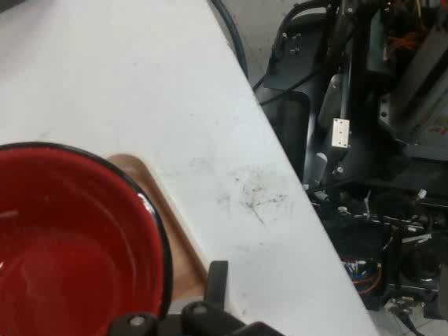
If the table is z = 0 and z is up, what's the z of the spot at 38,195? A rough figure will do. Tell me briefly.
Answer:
The spot at 38,195 is 4 centimetres above the table.
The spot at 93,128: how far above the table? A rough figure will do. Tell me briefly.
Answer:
Relative to the table, the height of the spot at 93,128 is 0 centimetres.
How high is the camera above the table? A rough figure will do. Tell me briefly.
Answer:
The camera is 32 centimetres above the table.
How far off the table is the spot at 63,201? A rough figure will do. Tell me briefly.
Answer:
The spot at 63,201 is 4 centimetres above the table.
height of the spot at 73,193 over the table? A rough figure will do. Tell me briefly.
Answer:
The spot at 73,193 is 4 centimetres above the table.
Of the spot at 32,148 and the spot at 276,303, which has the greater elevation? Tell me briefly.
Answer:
The one that's higher is the spot at 32,148.
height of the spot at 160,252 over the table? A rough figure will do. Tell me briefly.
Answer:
Measured up from the table, the spot at 160,252 is at 7 centimetres.
